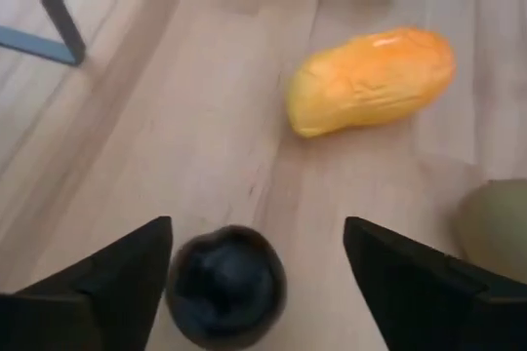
Input: Is the yellow fruit seen at [367, 82]'s width bigger than 11 cm?
Output: No
Input: I'd like the real length of the yellow fruit seen at [367, 82], please.
Output: 11.0 cm
Input: What's the depth of the black ball seen at [225, 288] in this frame?
Output: 13.3 cm
Input: The yellow fruit seen at [367, 82] is how far from the camera?
Output: 18.6 cm
